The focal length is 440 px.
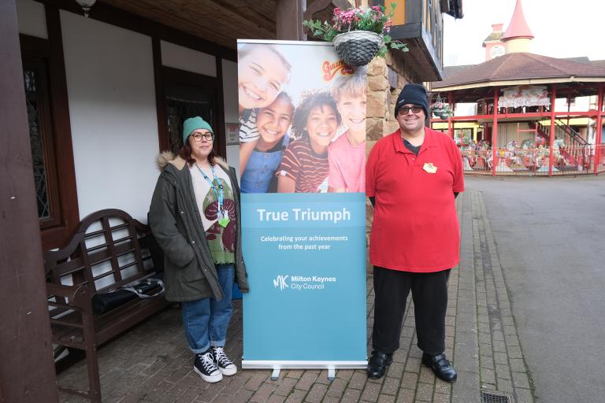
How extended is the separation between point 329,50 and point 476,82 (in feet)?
63.1

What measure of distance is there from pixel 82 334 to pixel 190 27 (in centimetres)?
346

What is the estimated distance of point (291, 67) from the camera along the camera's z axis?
2.89 meters

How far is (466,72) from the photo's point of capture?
73.9 feet

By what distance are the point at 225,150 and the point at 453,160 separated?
3708 millimetres

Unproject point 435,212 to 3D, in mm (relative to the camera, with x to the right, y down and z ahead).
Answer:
(837, 67, 2781)

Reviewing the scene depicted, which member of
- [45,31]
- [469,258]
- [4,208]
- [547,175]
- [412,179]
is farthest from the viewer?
[547,175]

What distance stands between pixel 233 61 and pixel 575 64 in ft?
67.0

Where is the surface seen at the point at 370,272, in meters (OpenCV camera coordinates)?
(0.85, 0.89, 5.52)

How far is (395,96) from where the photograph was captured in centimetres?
704

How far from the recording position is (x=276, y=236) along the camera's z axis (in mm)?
3021

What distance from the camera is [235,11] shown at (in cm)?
429

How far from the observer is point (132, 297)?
3.64 m

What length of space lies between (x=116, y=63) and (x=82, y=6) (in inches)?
29.0

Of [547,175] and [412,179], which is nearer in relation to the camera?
[412,179]

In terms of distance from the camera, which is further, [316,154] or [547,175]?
[547,175]

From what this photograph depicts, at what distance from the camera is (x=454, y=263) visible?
114 inches

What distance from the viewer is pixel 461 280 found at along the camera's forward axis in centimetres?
536

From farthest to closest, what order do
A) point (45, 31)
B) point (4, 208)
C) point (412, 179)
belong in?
point (45, 31)
point (412, 179)
point (4, 208)

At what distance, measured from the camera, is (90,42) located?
12.3 feet

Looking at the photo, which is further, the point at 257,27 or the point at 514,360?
the point at 257,27

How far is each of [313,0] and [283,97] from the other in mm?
1704

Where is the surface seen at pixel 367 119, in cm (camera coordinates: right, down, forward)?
(78, -99, 529)
